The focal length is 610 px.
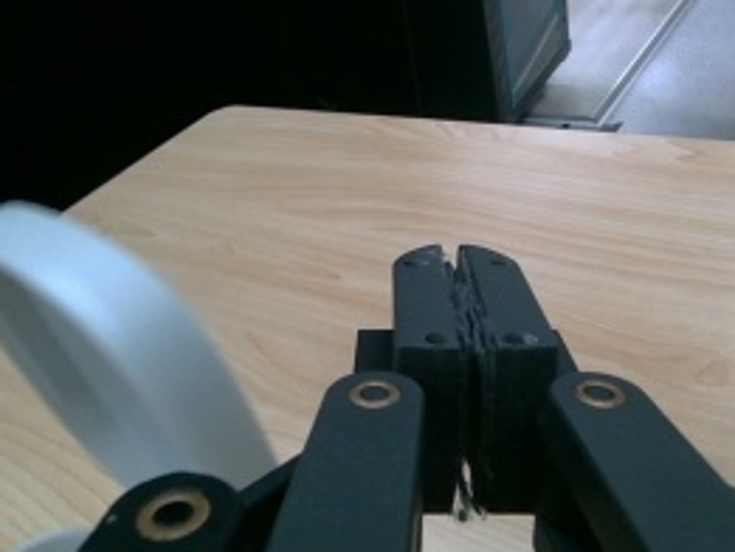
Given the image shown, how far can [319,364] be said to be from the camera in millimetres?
318

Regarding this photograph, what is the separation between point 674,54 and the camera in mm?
1799

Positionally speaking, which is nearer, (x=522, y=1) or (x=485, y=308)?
(x=485, y=308)

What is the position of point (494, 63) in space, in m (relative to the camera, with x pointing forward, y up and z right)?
(1.403, 0.497, 0.296)

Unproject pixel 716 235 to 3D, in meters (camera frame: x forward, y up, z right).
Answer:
(0.308, 0.021, 0.182)

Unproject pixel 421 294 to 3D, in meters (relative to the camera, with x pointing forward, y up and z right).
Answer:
(0.094, -0.003, 0.008)

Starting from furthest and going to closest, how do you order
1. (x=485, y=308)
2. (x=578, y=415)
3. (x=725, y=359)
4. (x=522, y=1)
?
(x=522, y=1), (x=725, y=359), (x=485, y=308), (x=578, y=415)

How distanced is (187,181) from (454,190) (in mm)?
245

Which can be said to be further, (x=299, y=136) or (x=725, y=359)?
(x=299, y=136)

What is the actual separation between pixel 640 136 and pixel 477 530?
11.37 inches

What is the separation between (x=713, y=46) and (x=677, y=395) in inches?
76.12

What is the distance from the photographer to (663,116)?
5.069ft

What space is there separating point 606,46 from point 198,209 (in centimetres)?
186.9

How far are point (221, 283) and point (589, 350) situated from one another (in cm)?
23.3

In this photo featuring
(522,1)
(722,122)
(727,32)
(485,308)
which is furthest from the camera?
(727,32)

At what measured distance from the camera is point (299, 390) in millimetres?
308

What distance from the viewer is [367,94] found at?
1459 millimetres

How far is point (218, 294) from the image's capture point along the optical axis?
1.277 ft

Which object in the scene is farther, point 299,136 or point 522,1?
point 522,1

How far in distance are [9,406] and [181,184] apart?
0.231 metres

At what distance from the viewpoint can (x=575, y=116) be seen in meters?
1.662

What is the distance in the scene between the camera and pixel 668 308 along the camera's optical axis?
0.281 metres

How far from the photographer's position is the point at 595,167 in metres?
0.384
